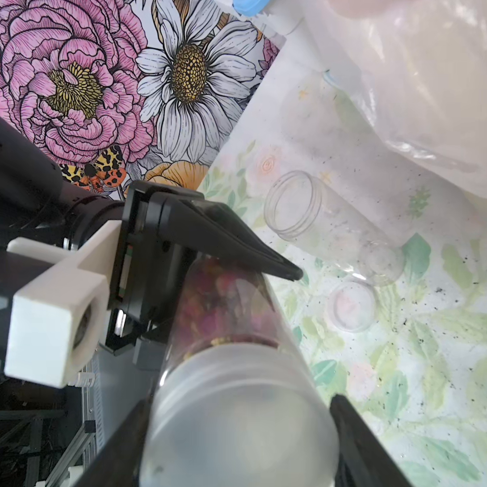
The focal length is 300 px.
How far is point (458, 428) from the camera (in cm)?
26.4
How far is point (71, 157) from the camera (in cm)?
61.2
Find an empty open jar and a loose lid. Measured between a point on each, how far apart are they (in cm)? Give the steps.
Empty open jar: pixel (323, 224), depth: about 24.3 cm
Loose lid: pixel (350, 306), depth: about 36.6 cm
Gap across the image: about 11.1 cm
Depth gap = 36.6 - 24.3 = 12.3 cm
Total distance = sqrt(gap across the image^2 + depth gap^2) = sqrt(11.1^2 + 12.3^2) = 16.6 cm
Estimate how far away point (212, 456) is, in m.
0.07
